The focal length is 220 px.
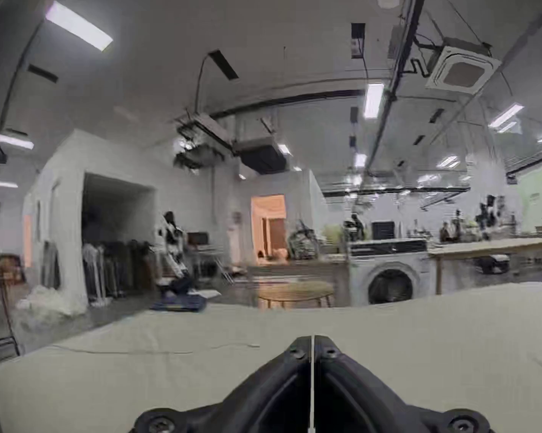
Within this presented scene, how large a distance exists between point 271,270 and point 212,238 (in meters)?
5.042

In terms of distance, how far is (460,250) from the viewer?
1.181 m

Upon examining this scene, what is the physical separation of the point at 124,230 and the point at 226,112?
394.4 cm

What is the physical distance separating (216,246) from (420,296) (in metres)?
5.806

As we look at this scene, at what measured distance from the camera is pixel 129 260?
416.8 centimetres

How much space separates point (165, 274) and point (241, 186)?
374.1 centimetres

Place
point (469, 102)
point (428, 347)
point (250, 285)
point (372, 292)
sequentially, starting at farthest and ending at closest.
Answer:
point (469, 102) → point (250, 285) → point (372, 292) → point (428, 347)

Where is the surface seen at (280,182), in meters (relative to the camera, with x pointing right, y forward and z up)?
(0.291, 6.872, 1.094)

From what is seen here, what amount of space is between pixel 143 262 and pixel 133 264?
0.884 feet

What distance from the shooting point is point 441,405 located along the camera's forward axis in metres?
0.193

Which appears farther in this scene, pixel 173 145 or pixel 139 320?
pixel 173 145

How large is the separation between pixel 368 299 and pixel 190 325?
118.8 cm

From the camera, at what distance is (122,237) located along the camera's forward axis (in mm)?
5071

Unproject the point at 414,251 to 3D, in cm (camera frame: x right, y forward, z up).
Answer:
(99.0, 126.0, -22.3)

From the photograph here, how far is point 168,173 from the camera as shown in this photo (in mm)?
5353

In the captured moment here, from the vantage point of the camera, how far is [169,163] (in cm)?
542.6

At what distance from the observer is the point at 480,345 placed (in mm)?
307

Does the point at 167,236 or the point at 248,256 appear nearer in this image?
the point at 167,236

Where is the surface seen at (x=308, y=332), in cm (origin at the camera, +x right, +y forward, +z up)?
(12.0, 65.9, -39.7)

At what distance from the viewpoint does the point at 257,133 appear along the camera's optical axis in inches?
311.49

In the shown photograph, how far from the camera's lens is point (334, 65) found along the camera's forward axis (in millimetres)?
4533

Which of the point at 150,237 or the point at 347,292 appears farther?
the point at 150,237

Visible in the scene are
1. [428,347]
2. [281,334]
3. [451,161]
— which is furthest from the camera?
[451,161]
